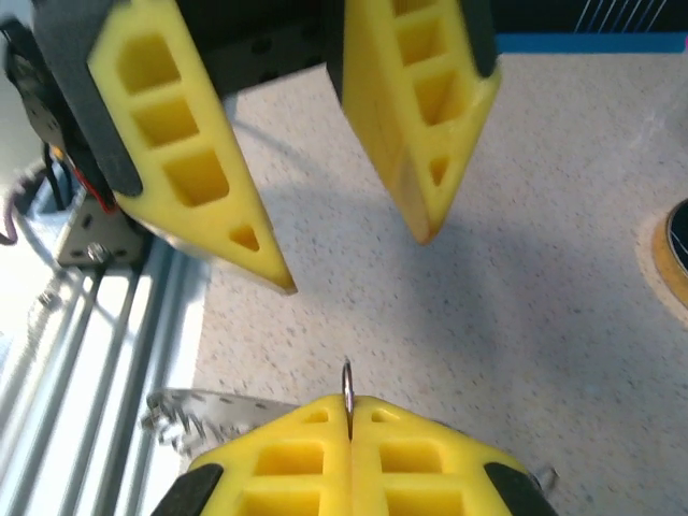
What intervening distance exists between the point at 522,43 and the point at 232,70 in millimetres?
604

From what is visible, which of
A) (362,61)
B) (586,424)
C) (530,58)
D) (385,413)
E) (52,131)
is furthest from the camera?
(530,58)

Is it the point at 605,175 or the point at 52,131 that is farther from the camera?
the point at 605,175

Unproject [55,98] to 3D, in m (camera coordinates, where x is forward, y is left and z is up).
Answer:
(0.281, 0.196, 0.111)

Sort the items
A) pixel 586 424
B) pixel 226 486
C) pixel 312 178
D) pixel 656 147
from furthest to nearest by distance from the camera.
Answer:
pixel 656 147
pixel 312 178
pixel 586 424
pixel 226 486

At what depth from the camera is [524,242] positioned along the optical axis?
37.4 cm

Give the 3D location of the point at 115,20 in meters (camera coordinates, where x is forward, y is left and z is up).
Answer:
(0.078, 0.043, 0.045)

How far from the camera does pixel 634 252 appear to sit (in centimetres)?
37.1

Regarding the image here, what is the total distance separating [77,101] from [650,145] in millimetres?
551

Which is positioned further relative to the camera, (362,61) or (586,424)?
(586,424)

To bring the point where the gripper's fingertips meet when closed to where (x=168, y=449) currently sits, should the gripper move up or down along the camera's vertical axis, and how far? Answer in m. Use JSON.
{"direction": "down", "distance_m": 0.086}

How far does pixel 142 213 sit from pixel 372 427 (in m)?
0.060

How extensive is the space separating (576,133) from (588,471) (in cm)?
35.9

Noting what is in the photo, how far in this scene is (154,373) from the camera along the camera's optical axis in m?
0.300

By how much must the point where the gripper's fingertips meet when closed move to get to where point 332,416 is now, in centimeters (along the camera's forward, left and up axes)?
(-1.2, 0.4, 0.5)

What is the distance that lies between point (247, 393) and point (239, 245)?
0.745 feet

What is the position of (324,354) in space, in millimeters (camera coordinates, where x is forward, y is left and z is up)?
(307, 16, -67)

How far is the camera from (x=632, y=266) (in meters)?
0.361

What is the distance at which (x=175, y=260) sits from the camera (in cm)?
36.2

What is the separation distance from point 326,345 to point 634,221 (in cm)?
31.3

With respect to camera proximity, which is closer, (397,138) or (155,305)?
(397,138)

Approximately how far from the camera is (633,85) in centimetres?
52.8

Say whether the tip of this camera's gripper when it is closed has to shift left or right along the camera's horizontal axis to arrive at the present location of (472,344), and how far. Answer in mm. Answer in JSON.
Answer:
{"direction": "right", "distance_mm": 94}

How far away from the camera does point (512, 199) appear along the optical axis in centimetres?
40.4

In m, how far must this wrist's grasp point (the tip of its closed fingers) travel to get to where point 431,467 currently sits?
0.025

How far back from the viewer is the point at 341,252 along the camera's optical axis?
0.362 metres

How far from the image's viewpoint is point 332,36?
12.2 cm
